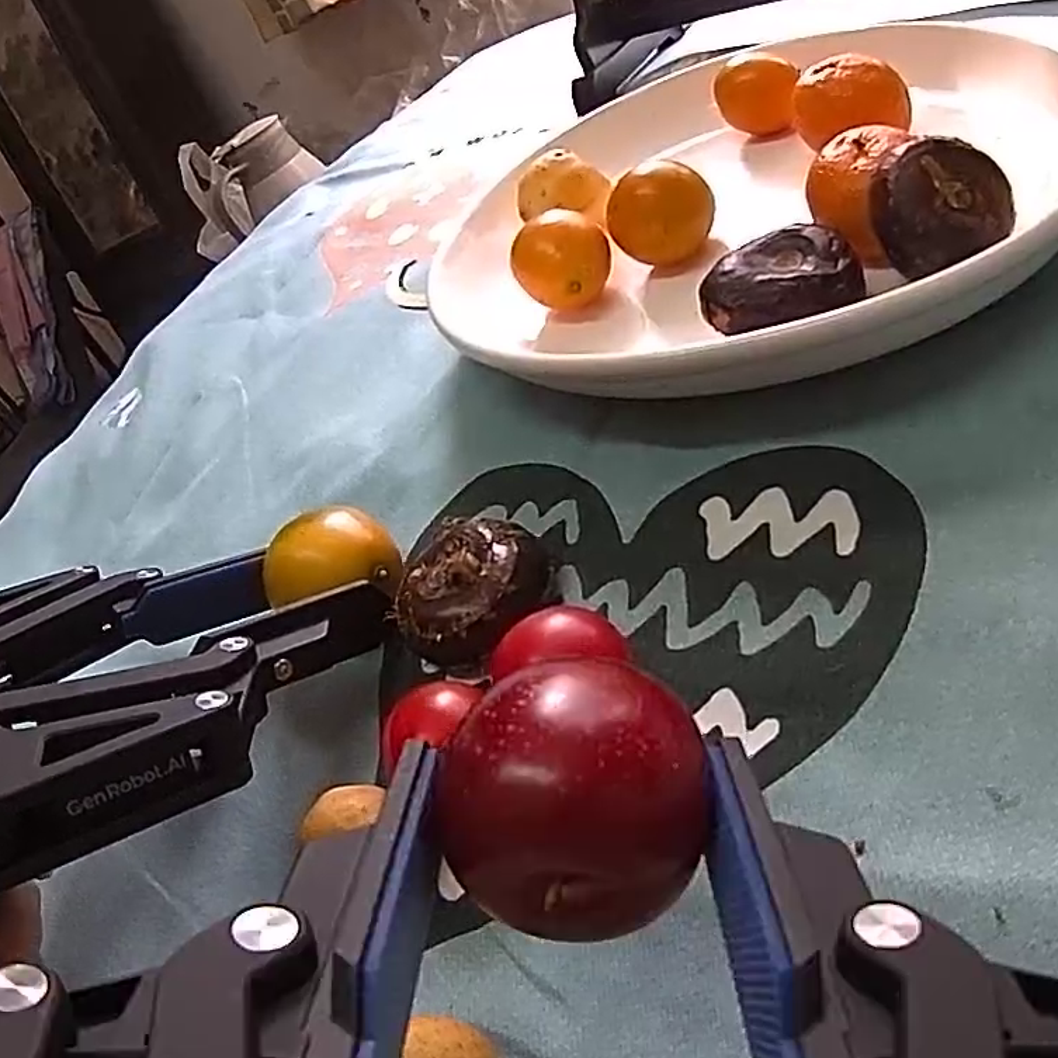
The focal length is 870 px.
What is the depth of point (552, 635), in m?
0.177
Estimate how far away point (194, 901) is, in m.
0.199
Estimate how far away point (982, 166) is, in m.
0.200
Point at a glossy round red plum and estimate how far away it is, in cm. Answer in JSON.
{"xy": [571, 795], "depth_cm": 10.2}
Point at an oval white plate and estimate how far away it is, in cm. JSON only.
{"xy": [1054, 221], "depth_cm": 18.0}
